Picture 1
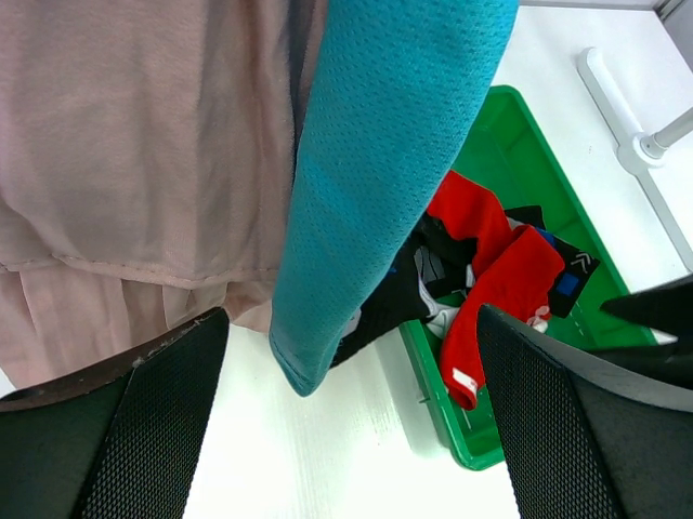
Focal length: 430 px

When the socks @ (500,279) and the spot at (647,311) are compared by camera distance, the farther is the socks @ (500,279).
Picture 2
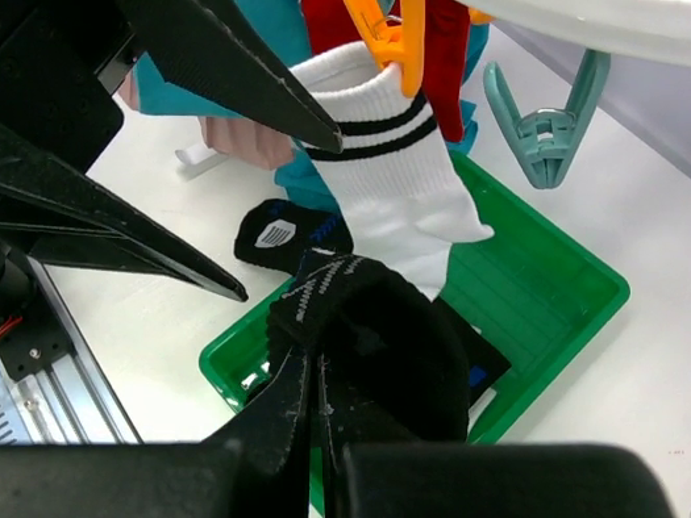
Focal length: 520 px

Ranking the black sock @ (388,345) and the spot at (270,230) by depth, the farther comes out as the spot at (270,230).
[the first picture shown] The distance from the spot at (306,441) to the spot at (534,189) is 38.5 centimetres.
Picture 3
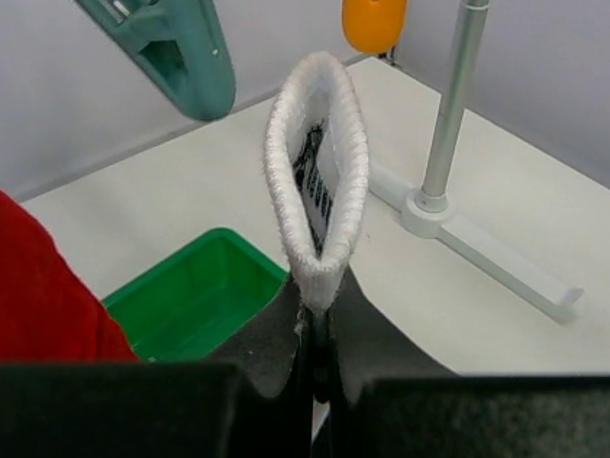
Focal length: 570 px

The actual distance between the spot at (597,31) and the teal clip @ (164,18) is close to 70.4 centimetres.
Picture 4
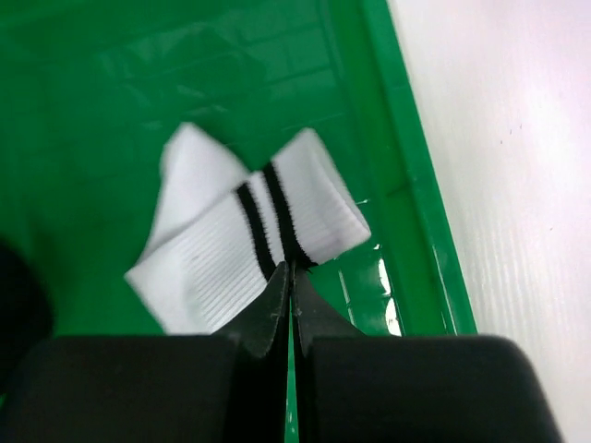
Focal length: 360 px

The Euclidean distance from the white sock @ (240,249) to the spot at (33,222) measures 13.7 centimetres.
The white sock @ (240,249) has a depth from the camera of 19.8 centimetres.
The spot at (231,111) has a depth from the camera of 21.6 centimetres.
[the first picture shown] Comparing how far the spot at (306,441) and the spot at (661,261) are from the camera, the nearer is the spot at (306,441).
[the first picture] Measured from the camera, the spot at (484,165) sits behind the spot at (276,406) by 15.5 centimetres.
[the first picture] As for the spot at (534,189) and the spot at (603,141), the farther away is the spot at (603,141).
